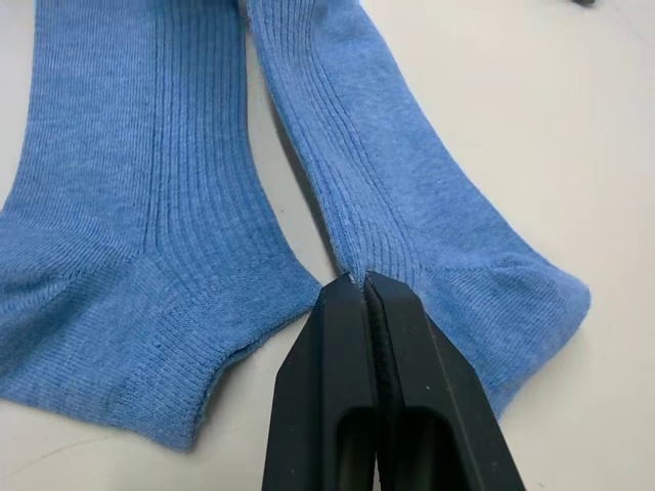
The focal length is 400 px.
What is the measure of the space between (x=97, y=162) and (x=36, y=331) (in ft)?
0.180

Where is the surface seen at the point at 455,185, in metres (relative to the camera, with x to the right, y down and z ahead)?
(0.043, -0.019, 0.134)

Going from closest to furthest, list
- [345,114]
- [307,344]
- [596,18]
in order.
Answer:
1. [307,344]
2. [345,114]
3. [596,18]

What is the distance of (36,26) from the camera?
5.93 inches

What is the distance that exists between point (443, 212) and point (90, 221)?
105 millimetres

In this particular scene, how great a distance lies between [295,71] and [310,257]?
6.9 cm

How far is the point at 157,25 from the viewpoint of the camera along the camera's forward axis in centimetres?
14.9

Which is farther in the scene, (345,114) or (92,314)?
(345,114)

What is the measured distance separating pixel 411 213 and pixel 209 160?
0.067 metres

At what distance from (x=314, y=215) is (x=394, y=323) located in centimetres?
6.8

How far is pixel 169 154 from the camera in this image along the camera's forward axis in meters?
0.126

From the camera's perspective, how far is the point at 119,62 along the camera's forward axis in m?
0.142

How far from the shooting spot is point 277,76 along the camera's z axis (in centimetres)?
13.7

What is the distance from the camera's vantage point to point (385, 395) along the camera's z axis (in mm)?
64

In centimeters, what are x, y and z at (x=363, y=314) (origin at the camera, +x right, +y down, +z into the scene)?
(0.7, 1.3, 7.4)

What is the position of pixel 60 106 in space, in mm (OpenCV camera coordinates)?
(-88, -45, 131)

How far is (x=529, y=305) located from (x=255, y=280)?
2.91 inches

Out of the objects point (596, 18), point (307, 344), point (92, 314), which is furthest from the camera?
point (596, 18)

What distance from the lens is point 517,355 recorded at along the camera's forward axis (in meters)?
0.100

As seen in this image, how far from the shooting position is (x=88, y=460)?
92mm

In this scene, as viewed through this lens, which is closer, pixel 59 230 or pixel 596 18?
pixel 59 230

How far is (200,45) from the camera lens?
0.483ft

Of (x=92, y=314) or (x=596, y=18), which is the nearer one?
(x=92, y=314)
